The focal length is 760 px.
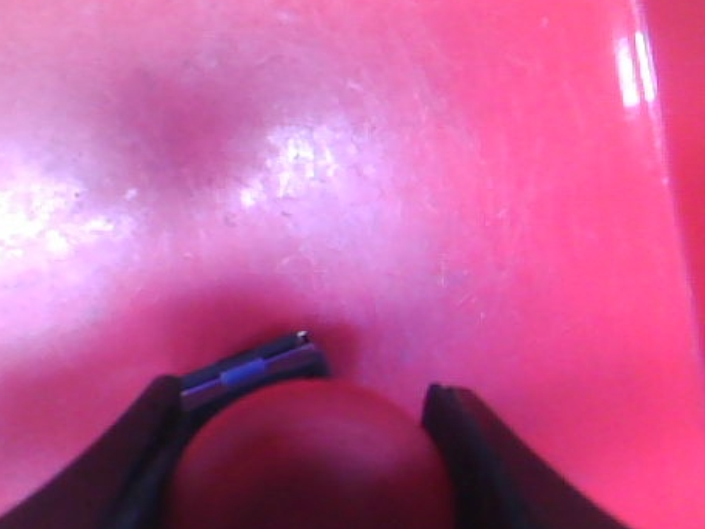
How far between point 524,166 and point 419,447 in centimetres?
8.7

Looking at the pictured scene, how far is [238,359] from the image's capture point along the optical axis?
0.501ft

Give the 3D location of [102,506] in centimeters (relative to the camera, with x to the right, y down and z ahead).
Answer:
(-2.7, 2.6, 8.1)

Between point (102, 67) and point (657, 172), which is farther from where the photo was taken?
point (657, 172)

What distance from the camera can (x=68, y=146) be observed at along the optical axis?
0.15m

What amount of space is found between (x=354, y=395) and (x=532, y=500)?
30 millimetres

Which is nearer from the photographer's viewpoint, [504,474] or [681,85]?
[504,474]

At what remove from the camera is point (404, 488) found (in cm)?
10.0

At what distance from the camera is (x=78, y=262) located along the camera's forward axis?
15.4cm

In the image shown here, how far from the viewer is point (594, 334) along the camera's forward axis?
17.9cm

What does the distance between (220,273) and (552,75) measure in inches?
3.36

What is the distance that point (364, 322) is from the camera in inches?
6.60

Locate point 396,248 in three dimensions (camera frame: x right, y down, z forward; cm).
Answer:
(1.0, -0.4, 16.7)

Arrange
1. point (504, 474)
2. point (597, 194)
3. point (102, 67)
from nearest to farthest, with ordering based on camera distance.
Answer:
point (504, 474) → point (102, 67) → point (597, 194)

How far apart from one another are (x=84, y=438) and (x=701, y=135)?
0.15 metres

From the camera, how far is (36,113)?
0.15 m

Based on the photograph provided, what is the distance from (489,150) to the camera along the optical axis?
6.67 inches

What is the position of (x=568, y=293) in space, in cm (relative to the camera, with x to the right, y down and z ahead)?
(4.9, 0.7, 17.7)

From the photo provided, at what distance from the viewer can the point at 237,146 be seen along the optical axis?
159 millimetres

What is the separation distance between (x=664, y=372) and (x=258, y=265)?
0.10m

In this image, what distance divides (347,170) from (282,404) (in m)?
0.07

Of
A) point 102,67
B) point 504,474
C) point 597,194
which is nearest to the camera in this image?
point 504,474

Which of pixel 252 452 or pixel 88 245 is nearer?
pixel 252 452
